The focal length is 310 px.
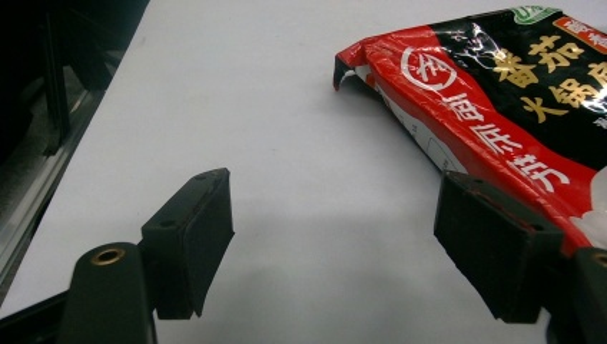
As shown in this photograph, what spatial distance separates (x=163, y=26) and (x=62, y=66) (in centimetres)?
105.5

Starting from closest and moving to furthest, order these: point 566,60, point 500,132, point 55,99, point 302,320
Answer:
point 302,320, point 500,132, point 566,60, point 55,99

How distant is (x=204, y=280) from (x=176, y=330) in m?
0.04

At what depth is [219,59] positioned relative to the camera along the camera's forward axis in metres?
0.20

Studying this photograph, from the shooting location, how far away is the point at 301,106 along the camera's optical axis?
17.6 centimetres

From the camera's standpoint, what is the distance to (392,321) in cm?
10.8

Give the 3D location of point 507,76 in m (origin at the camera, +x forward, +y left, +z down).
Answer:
(0.152, -0.100, -0.047)

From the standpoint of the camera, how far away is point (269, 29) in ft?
0.75

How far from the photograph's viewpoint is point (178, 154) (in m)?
0.15

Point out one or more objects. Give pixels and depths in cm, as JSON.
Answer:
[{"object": "red-and-black pouch", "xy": [501, 106], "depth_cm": 14.1}]

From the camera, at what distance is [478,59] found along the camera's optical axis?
0.16m

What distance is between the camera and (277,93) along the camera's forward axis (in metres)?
0.18

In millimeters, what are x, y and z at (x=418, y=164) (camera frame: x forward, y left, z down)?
(151, -56, -4)

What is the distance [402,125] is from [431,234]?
56mm

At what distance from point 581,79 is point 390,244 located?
12.5cm

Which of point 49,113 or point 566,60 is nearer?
point 566,60

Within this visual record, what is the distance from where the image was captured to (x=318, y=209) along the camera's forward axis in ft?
0.44

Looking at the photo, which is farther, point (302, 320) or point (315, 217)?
point (315, 217)
